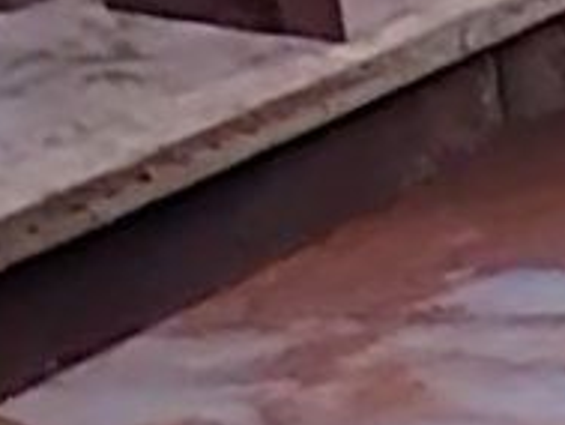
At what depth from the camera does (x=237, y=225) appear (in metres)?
0.581

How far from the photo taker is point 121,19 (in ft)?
2.204

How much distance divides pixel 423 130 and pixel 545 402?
1273mm

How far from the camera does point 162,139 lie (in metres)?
0.559

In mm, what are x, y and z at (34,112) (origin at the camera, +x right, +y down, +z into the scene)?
(-79, -32, 591)

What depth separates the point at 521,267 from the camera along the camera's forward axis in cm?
209.2

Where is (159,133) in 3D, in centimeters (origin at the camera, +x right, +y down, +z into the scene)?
(-3.7, -2.4, 56.1)

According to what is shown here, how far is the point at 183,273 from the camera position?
573mm

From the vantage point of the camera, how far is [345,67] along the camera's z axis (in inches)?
23.60

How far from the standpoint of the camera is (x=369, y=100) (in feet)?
1.989

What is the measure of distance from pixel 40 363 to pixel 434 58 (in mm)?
174

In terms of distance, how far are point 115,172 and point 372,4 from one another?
124 millimetres

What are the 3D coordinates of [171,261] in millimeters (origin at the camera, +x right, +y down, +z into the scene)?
(-34, 15, 566)

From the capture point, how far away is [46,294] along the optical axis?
0.536 metres

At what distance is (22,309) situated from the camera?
53.1cm
